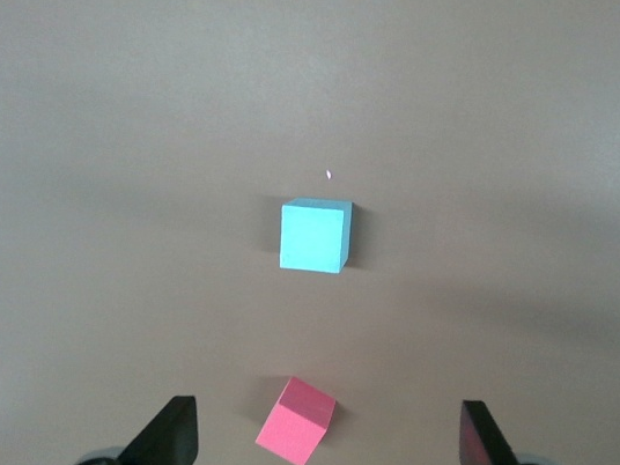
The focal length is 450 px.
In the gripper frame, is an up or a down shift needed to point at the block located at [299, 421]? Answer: Down
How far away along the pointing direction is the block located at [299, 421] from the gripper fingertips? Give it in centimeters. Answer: Roughly 30.8 centimeters
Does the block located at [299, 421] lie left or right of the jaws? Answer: Left
